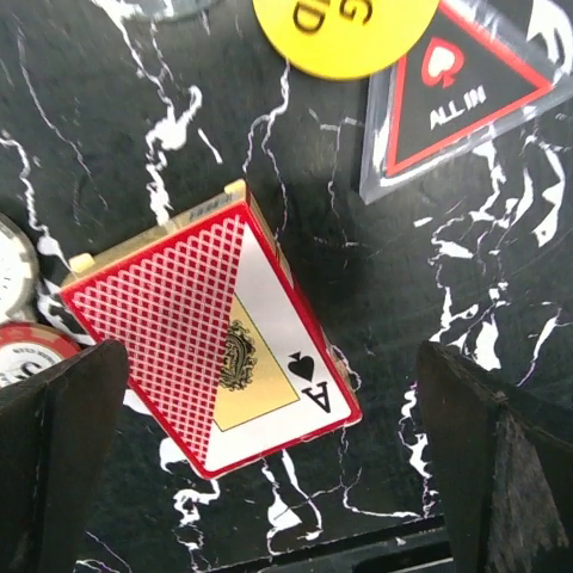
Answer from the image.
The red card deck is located 2.8 cm from the end effector's fingertips.
